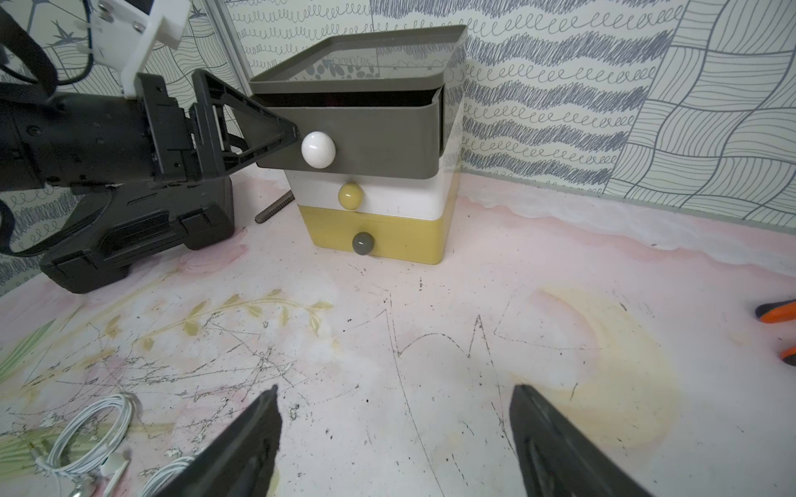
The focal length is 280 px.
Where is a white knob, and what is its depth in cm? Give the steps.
Pixel: (317, 149)
Opposite edges: (301, 150), (336, 150)
Size in pixels = 336 - 301 = 35 px
True size ≈ 3.3 cm
Distance from the camera = focal length × true size / size in pixels = 280 × 3.3 / 35 = 26.4 cm
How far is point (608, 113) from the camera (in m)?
0.39
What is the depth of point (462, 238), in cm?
40.4
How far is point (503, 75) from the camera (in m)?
0.43
